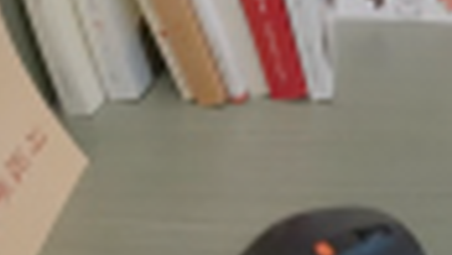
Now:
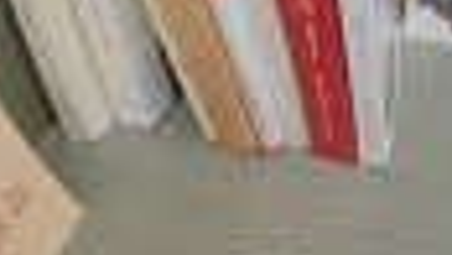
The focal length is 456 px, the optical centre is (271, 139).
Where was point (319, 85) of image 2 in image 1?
[269, 33]
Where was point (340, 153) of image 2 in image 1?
[292, 91]
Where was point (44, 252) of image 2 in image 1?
[58, 190]
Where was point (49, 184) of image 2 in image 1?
[60, 135]
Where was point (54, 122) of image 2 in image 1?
[53, 105]
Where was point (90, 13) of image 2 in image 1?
[87, 1]
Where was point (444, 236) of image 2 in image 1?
[386, 138]
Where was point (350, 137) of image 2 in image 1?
[298, 76]
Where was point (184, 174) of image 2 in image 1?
[169, 125]
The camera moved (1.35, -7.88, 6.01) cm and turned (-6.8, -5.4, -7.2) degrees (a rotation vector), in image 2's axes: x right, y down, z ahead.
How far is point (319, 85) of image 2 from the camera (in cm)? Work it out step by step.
Same point in image 1: (269, 33)
Lens distortion: small
Without the rotation = (269, 33) rotated by (6.8, 5.4, 7.2) degrees = (330, -23)
Parallax in y = -23 - 85 = -108 px
Pixels from centre = -23 - 139 = -162 px
Depth = (focal length * move down - pixels from centre * move ahead) / parallax = (456 * (-7.88) - (-162) * 6.01) / (-108) = (-3593.28 - (-973.62)) / (-108) = -2619.66 / (-108) = 24.3 cm
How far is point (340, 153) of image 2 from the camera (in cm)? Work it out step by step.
Same point in image 1: (292, 91)
Lens distortion: small
Without the rotation = (292, 91) rotated by (6.8, 5.4, 7.2) degrees = (346, 41)
Parallax in y = 41 - 153 = -112 px
Pixels from centre = 41 - 139 = -98 px
Depth = (focal length * move down - pixels from centre * move ahead) / parallax = (456 * (-7.88) - (-98) * 6.01) / (-112) = (-3593.28 - (-588.98)) / (-112) = -3004.3 / (-112) = 26.8 cm
